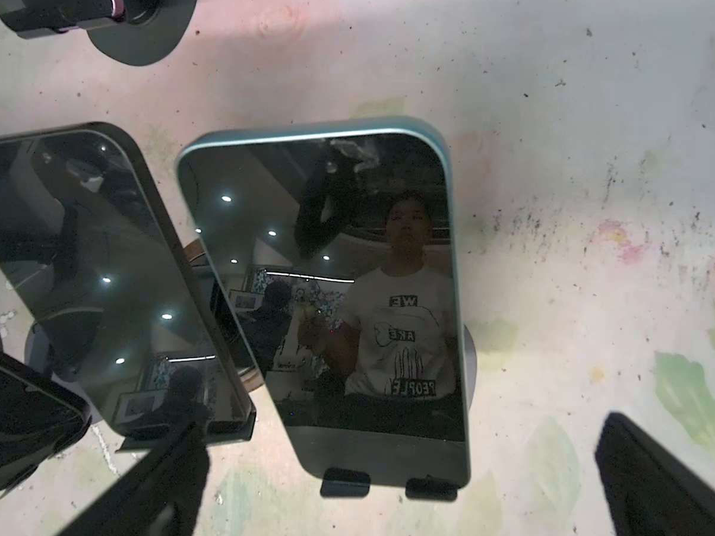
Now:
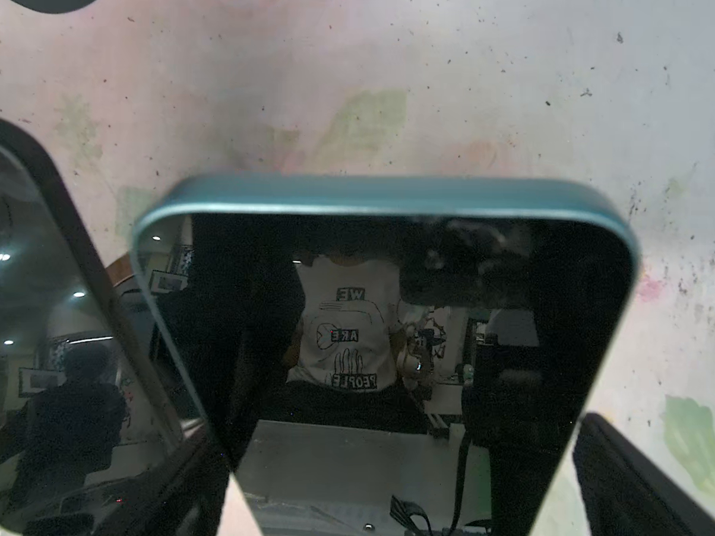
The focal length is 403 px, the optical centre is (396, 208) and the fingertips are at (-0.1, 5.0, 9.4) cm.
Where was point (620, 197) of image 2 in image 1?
[597, 171]
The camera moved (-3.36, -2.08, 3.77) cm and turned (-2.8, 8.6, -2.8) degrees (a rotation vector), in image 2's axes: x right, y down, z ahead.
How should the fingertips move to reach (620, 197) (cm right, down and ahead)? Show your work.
Same point in image 1: (597, 171)
Lens distortion: small
Corrected for the turn = (597, 171) rotated by (2.8, -8.6, 2.8) degrees = (529, 162)
Shift in x = 529 - 620 = -91 px
Pixels from centre = 529 - 396 = 133 px
Depth = (focal length * move right - pixels from centre * move ahead) / shift = (403 * (-3.36) - 133 * 3.77) / (-91) = (-1354.08 - 501.41) / (-91) = -1855.49 / (-91) = 20.4 cm
Right of the camera = (x - centre x) * depth / focal length = (620 - 396) * 20.4 / 403 = 11.3 cm
Down from the camera = (y - centre y) * depth / focal length = (197 - 208) * 20.4 / 403 = -0.6 cm
From the fingertips = (right, down, depth) - fingertips = (11.3, -0.6, 20.4) - (-0.1, 5.0, 9.4) = (11.4, -5.6, 11.0) cm
Between the fingers? no
